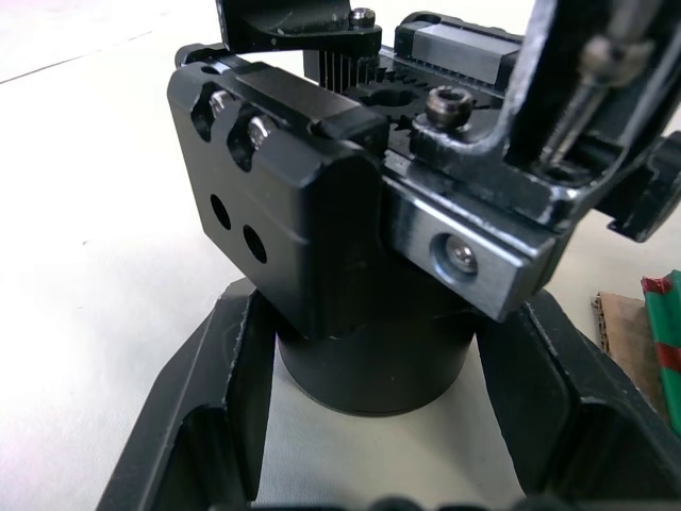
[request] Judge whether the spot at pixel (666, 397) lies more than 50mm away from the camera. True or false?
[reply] true
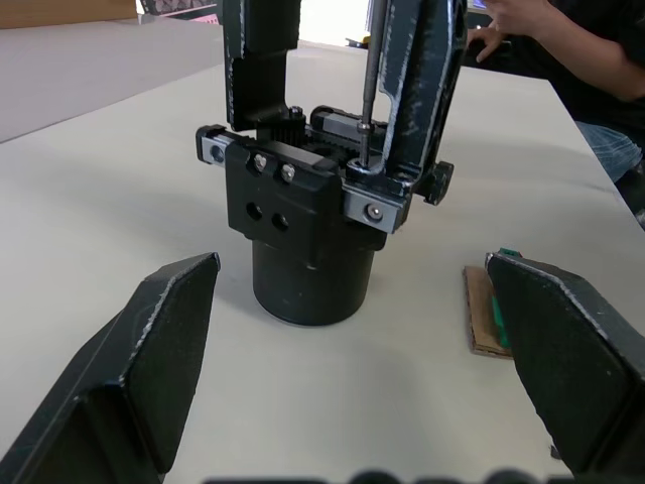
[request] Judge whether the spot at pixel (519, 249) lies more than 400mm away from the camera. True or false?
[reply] false
